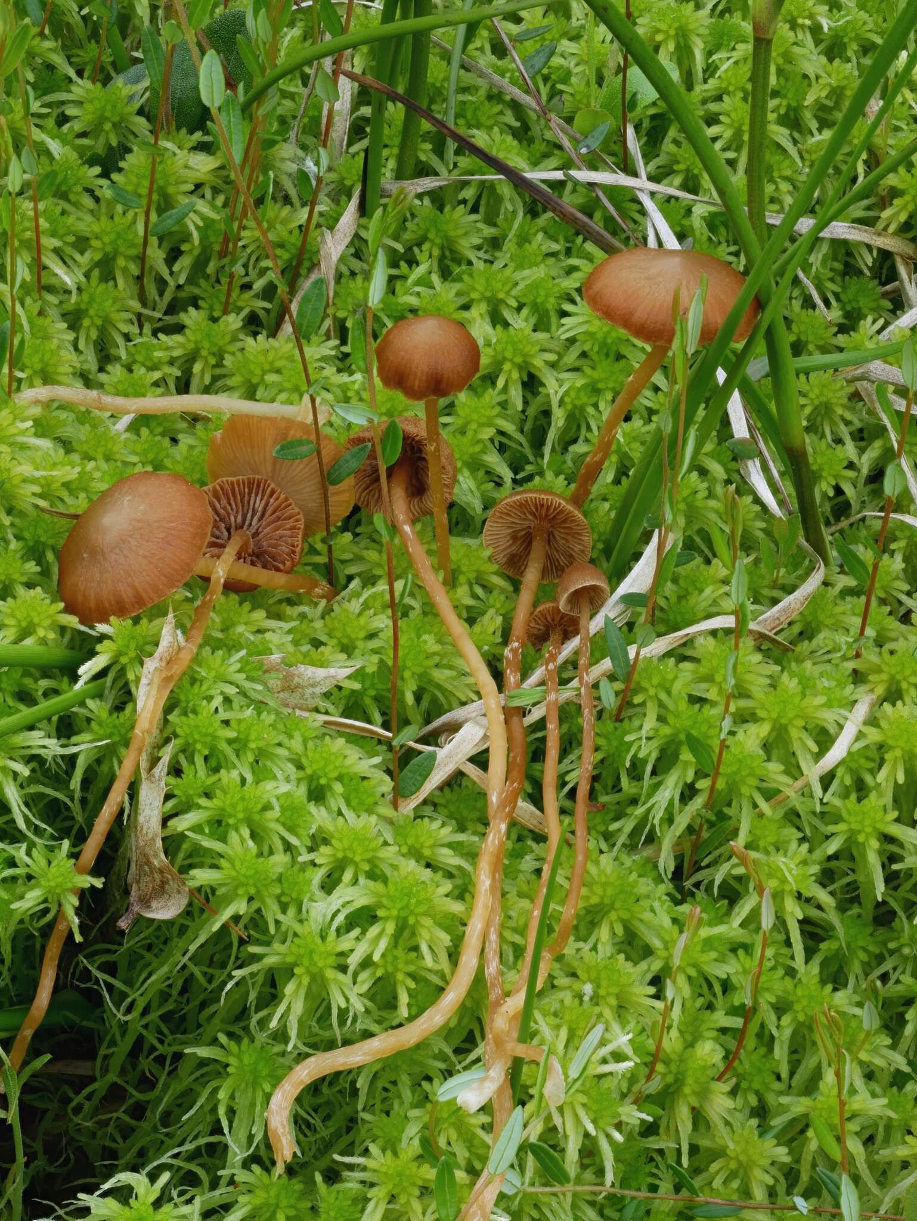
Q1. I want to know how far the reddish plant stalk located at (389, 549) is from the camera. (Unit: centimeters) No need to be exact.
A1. 25 cm from the camera.

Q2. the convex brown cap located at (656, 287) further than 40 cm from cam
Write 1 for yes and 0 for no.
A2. 0

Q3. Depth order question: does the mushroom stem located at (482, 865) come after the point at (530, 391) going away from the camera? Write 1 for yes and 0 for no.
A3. 0

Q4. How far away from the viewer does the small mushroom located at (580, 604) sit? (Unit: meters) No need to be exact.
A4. It's roughly 0.26 m from the lens.

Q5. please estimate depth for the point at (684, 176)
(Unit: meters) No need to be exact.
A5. 0.31 m.

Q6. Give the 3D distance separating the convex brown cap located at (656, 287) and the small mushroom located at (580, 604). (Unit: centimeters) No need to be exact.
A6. About 5 cm.

